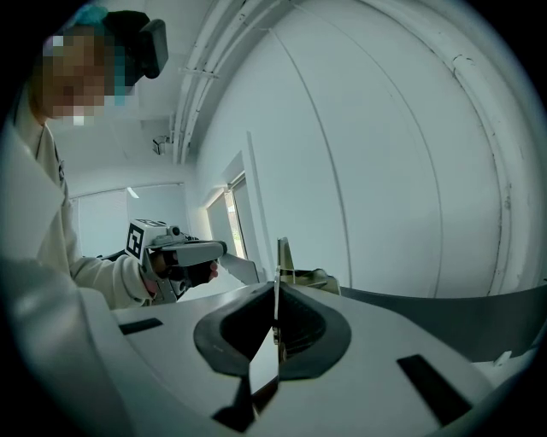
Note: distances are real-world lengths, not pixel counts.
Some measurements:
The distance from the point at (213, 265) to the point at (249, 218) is 3.6 feet.
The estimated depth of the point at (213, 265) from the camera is 0.7 feet.
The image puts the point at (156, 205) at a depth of 6.7 feet.
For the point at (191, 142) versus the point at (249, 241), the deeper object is the point at (191, 142).
